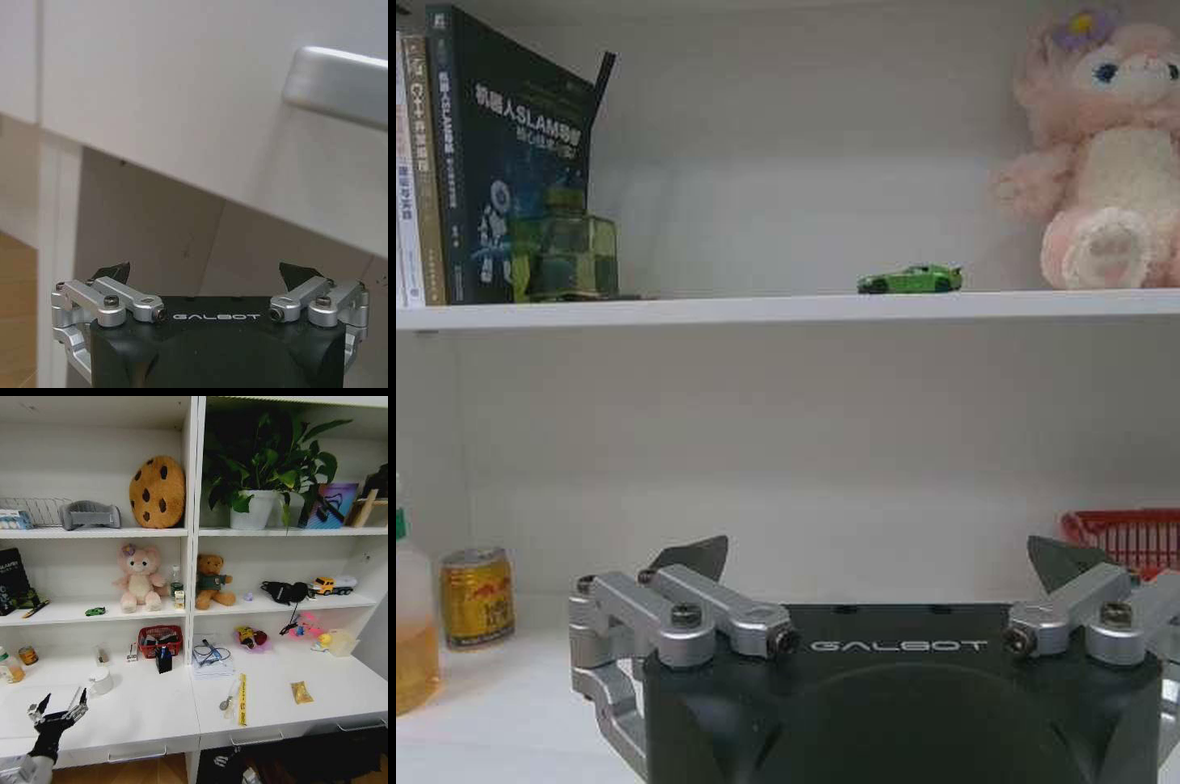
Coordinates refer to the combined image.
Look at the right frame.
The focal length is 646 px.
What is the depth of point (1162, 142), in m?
0.56
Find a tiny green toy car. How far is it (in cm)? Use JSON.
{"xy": [909, 278], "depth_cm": 49.7}
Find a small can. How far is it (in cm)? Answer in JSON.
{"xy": [478, 596], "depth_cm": 64.9}
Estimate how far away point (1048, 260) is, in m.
0.52
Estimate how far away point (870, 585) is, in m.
0.76
